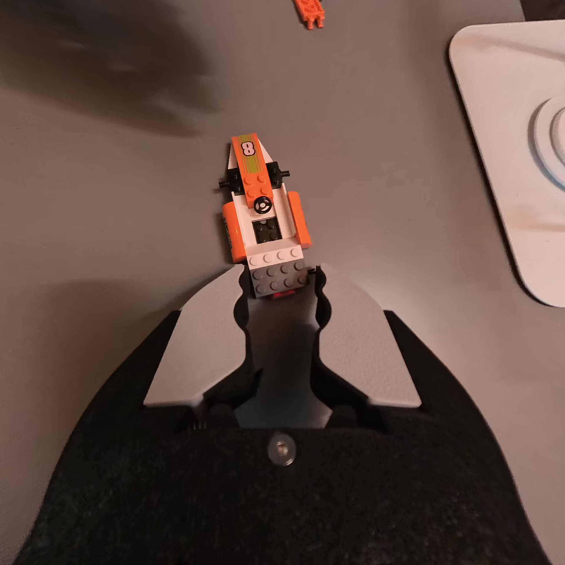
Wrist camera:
The surface at (290, 154) from the surface at (295, 46), distance? 8.6 cm.
Do you think the surface at (189, 158) or the surface at (418, 61) is closer to the camera? The surface at (189, 158).
Work out how far the surface at (17, 339) is from the camera's viewpoint. 12.9 cm.
Does the camera see the surface at (107, 298) from a shorter distance than the surface at (502, 52)? Yes.
Camera-to-surface at (290, 154) range? 16.2 cm.
